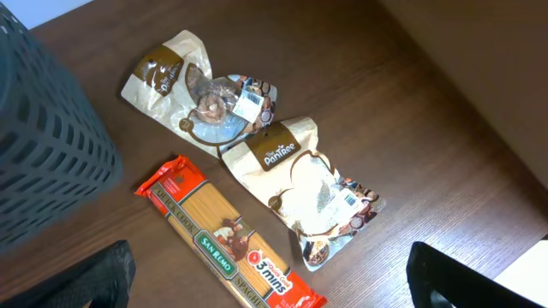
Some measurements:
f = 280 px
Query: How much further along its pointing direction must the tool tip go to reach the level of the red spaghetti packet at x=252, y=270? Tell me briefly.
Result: 0.215 metres forward.
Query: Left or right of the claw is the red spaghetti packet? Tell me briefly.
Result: From what I can see, left.
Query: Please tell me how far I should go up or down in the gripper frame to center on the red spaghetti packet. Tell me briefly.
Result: Roughly 0.242 metres down.
